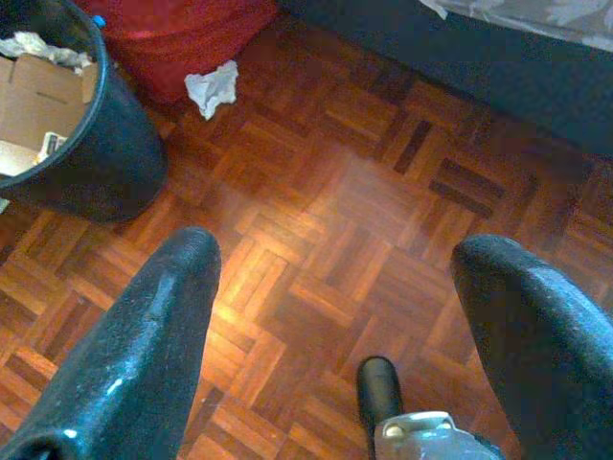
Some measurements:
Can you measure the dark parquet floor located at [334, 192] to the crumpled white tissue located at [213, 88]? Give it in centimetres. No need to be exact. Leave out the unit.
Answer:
32
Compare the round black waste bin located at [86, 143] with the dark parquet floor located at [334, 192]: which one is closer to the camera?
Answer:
round black waste bin
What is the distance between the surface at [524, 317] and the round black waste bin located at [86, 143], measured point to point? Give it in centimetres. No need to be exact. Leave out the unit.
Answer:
52
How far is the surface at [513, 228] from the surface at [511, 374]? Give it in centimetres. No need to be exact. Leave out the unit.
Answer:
70
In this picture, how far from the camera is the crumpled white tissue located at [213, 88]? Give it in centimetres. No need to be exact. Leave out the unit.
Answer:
76
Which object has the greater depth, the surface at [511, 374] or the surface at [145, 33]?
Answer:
surface at [145, 33]
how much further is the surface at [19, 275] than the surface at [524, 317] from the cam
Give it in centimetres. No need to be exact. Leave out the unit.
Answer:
65
